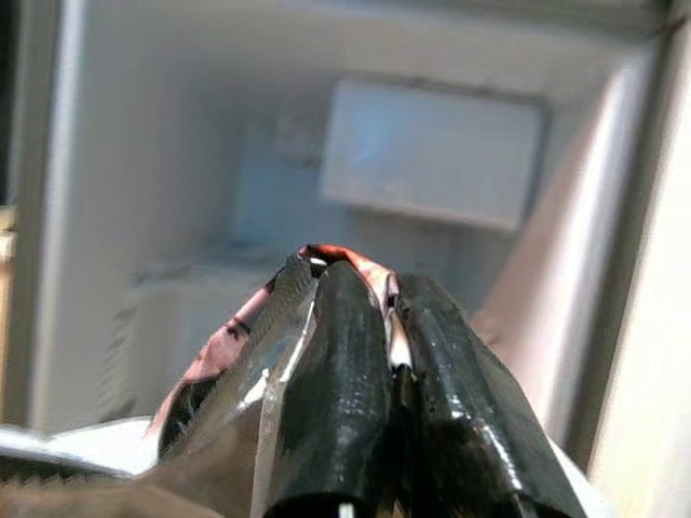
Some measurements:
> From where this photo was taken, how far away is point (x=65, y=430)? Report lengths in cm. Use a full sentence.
The range from the camera to point (x=65, y=430) is 32.8 centimetres.
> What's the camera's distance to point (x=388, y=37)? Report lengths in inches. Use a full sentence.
The depth of point (x=388, y=37) is 12.7 inches.
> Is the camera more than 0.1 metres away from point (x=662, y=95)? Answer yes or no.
yes
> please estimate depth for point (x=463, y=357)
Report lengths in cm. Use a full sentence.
The camera sees point (x=463, y=357) at a depth of 6.2 centimetres.
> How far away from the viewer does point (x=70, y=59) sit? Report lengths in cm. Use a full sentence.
The distance between the lens and point (x=70, y=59) is 28.1 centimetres.
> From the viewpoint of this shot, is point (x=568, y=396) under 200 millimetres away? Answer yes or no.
no
